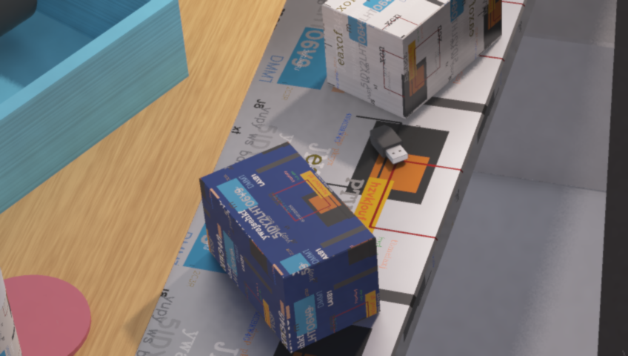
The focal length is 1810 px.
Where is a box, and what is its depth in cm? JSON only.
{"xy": [291, 245], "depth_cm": 115.5}
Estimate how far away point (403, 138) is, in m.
1.333
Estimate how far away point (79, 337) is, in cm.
119.4
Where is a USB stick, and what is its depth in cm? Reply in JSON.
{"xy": [388, 144], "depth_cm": 131.3}
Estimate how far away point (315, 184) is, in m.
1.198
